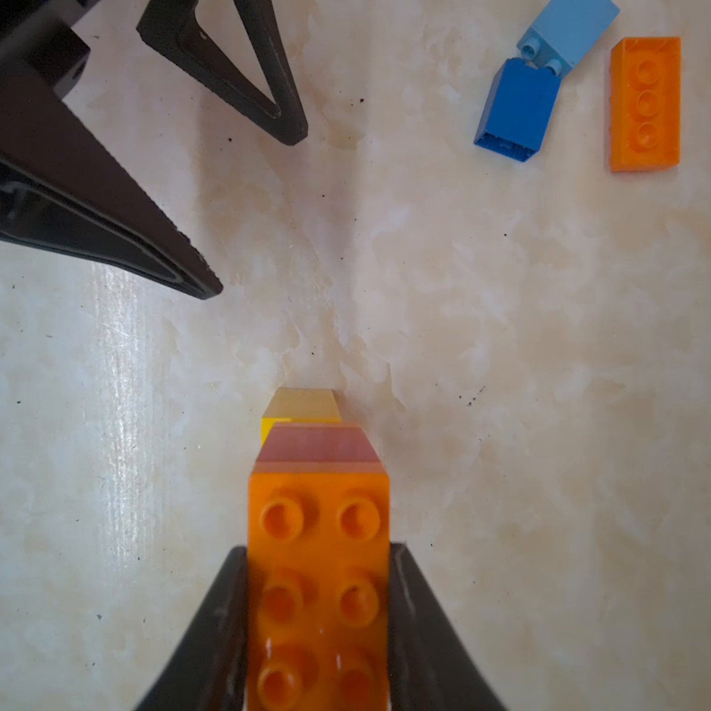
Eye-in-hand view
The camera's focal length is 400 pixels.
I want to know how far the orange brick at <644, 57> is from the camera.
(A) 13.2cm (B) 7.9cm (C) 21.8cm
C
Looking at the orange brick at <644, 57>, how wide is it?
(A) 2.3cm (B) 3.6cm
B
